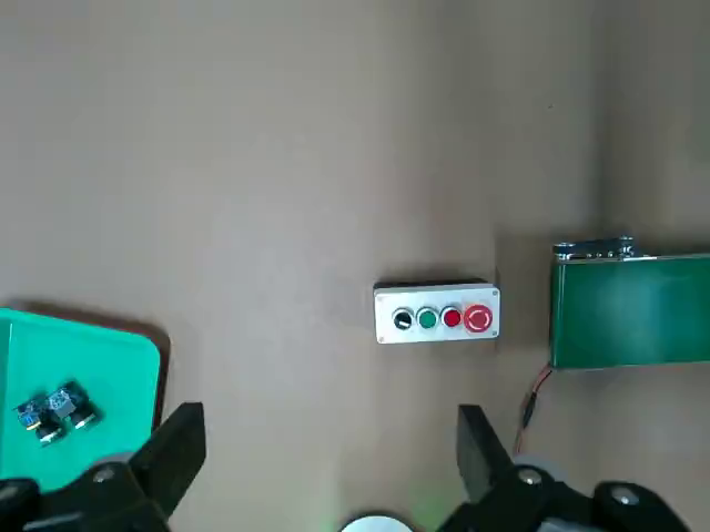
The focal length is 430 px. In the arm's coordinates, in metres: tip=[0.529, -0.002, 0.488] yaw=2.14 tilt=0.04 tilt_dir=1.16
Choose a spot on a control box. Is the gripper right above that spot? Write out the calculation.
Control box: at (436, 313)
Spot straight below the gripper: (349, 253)
Offset right in the picture ≈ 0.118 m
Offset up in the picture ≈ -0.074 m
Picture right, in the arm's axes = (cos(yaw), sin(yaw)) = (cos(2.14), sin(2.14)) = (-0.539, 0.842)
Picture up, in the arm's axes = (-sin(yaw), cos(yaw)) = (-0.842, -0.539)
Move = offset right × picture right + offset up × picture up = 0.118 × (-0.539, 0.842) + (-0.074) × (-0.842, -0.539) = (-0.001, 0.139) m
New position = tip + move = (0.529, -0.002) + (-0.001, 0.139) = (0.528, 0.137) m
Length of the move = √((-0.001)² + 0.139²) = 0.139 m
Lined up (within 0.02 m)? 0.139 ≥ 0.02, so no
